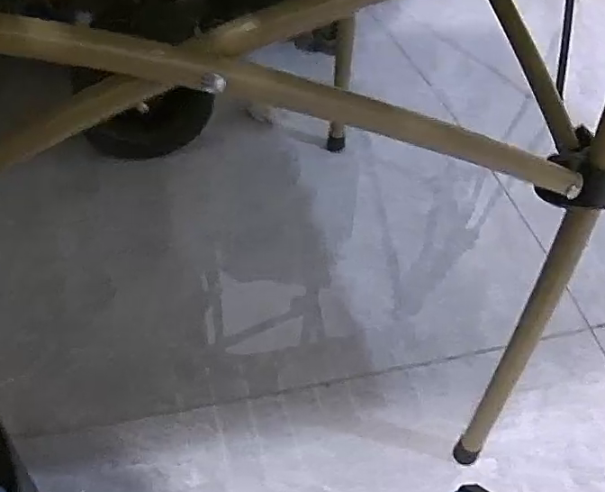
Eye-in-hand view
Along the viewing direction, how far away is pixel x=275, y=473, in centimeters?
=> 53.0cm
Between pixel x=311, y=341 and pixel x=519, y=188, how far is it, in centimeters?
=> 36.3cm
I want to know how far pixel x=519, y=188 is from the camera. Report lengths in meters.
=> 0.815m
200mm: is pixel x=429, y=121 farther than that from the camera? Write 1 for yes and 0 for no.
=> 1
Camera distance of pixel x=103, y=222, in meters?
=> 0.720m
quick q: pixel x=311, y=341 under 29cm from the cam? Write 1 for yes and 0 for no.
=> 0
